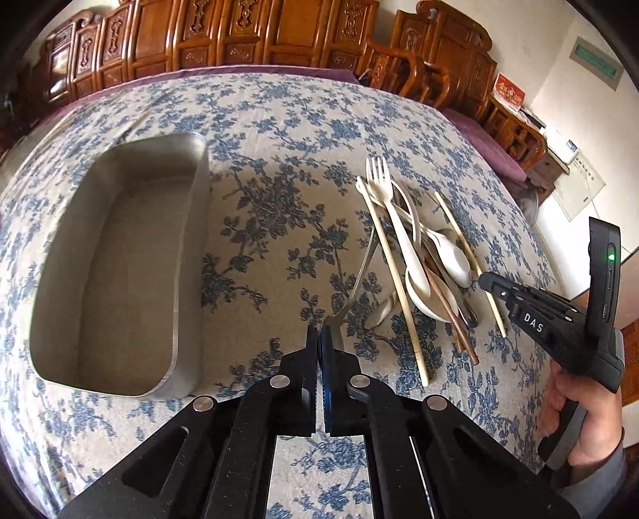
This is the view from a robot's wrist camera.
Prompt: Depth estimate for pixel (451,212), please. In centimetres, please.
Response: 27.3 centimetres

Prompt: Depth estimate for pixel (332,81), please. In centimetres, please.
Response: 45.5 centimetres

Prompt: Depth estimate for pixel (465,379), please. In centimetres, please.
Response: 16.8 centimetres

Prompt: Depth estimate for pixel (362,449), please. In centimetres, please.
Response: 13.0 centimetres

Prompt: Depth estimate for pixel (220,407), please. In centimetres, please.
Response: 6.7 centimetres

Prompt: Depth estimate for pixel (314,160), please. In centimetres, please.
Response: 26.2 centimetres

